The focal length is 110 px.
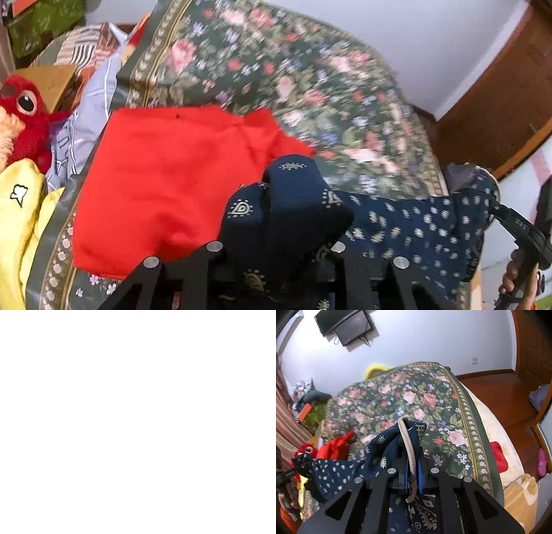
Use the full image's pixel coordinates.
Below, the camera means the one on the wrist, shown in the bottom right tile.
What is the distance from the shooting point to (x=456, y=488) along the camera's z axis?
2.38 inches

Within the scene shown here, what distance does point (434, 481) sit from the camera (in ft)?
0.22

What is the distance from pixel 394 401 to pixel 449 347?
3.637ft

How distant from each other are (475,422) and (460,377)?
122.4cm

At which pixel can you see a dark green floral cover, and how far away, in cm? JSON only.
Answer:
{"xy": [414, 396], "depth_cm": 34.8}

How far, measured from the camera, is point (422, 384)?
375 mm

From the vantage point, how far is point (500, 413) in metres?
0.76

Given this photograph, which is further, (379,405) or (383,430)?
(379,405)

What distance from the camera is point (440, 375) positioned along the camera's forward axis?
42.2cm

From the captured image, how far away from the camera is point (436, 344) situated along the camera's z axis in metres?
0.91

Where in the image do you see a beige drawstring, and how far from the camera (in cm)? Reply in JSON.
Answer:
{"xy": [407, 441], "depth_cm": 9.2}

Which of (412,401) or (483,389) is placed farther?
(483,389)

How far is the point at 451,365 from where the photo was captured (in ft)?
3.63

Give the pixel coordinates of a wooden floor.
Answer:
(508,399)

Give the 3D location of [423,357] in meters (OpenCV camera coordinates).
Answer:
(0.146, -0.769, 1.041)

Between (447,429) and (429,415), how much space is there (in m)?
0.07

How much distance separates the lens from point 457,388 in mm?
360

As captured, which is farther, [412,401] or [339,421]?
[339,421]

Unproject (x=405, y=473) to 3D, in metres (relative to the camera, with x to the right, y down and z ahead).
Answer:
(-0.004, 0.037, 0.076)

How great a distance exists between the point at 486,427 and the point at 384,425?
1.036 ft
